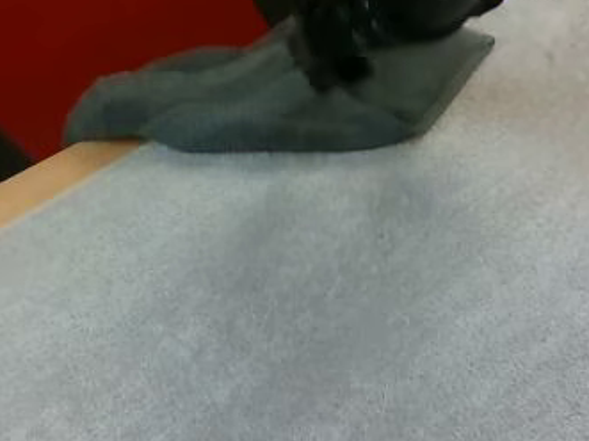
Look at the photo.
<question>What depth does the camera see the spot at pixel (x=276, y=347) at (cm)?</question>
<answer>The spot at pixel (x=276, y=347) has a depth from the camera of 57.6 centimetres.</answer>
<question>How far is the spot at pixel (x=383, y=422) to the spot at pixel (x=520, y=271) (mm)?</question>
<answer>The spot at pixel (x=383, y=422) and the spot at pixel (x=520, y=271) sit about 126 millimetres from each other.</answer>
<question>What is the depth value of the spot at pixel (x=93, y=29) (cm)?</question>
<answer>Along the camera's viewing axis, the spot at pixel (x=93, y=29) is 102.2 centimetres out.</answer>
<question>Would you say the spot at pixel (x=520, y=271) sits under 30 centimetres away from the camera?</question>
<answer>no</answer>
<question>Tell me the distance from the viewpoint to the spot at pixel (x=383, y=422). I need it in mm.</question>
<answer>From the lens, the spot at pixel (x=383, y=422) is about 535 millimetres away.</answer>
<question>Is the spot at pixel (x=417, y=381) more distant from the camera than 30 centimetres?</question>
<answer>yes</answer>
